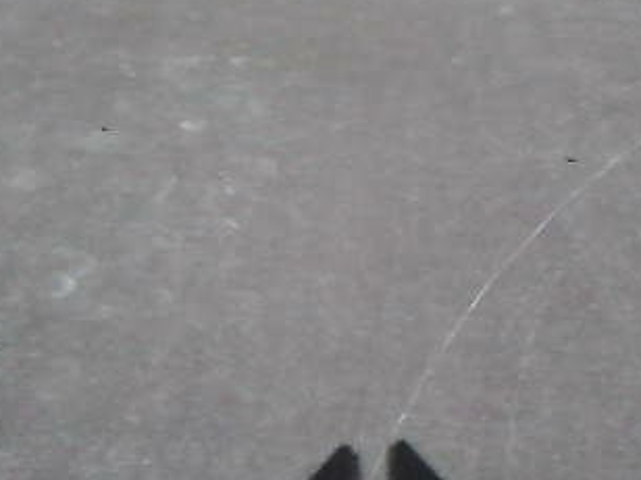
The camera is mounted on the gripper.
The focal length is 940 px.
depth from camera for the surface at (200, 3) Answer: about 607 mm
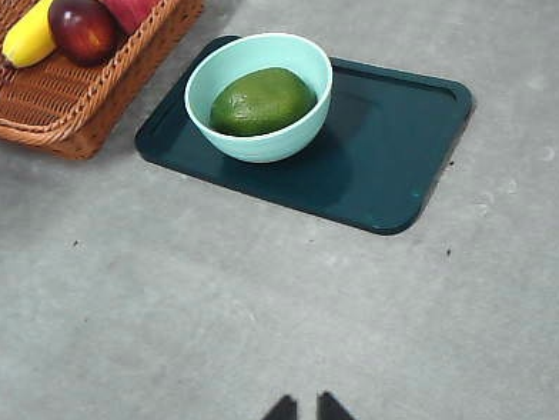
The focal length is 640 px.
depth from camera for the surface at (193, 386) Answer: about 438 mm
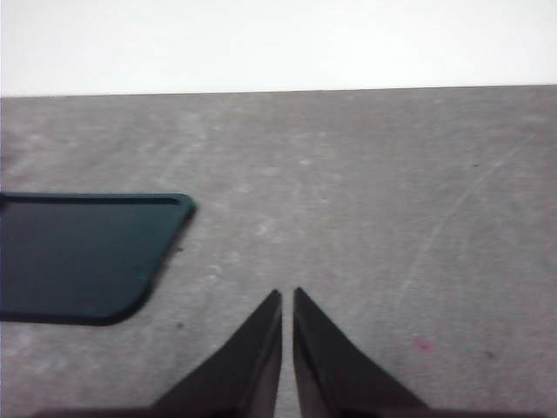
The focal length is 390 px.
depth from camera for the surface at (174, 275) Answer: about 313 mm
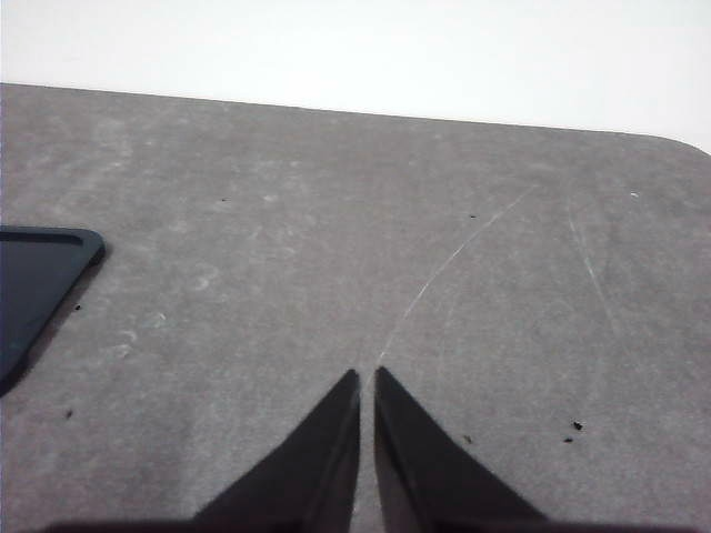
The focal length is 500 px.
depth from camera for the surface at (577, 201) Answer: about 516 mm
